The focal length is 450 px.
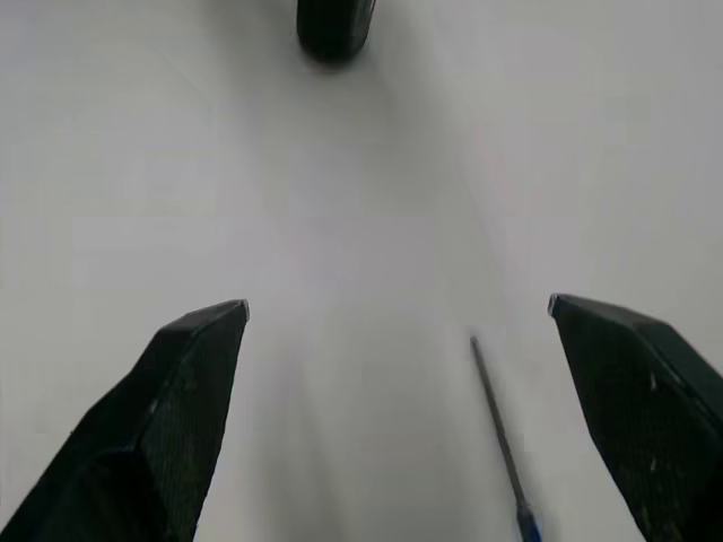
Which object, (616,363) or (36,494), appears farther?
(616,363)

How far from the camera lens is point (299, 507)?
166mm

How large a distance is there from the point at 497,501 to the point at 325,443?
7.3 centimetres

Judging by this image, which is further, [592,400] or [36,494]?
[592,400]

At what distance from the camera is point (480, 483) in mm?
179

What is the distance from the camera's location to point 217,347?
0.267 feet

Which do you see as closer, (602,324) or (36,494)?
(36,494)

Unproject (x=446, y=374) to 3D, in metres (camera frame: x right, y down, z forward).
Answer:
(0.039, 0.044, 0.192)

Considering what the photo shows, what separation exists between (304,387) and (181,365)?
0.114 metres

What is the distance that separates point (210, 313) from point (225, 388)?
0.049ft

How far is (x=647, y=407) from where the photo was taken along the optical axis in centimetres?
6.7

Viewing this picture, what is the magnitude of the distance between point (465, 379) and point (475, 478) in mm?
39

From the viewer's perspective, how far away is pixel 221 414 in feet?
0.272

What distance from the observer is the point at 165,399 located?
2.46 inches

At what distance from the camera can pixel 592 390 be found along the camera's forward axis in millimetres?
85

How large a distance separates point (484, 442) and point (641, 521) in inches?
4.71

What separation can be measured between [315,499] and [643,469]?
0.423 ft

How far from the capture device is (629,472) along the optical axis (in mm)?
73

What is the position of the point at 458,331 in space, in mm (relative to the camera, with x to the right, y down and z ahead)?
(45, 26, 196)

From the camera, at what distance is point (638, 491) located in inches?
2.76

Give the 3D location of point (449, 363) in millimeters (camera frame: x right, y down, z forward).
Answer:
(40, 40, 193)
